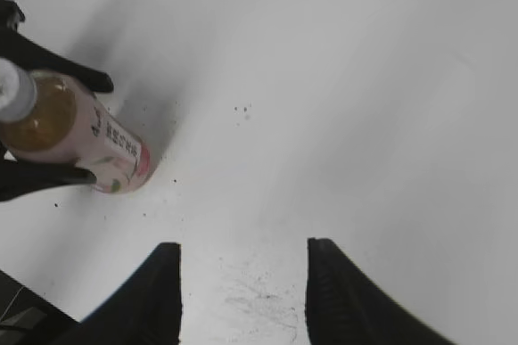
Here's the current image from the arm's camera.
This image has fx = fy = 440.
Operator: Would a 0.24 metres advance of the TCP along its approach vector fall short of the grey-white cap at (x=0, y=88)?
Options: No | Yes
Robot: No
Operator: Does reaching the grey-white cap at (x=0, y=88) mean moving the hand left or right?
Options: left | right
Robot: left
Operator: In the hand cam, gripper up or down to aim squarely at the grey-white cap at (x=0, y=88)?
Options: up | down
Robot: up
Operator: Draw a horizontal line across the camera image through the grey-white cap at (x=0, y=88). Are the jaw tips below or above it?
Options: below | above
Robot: below
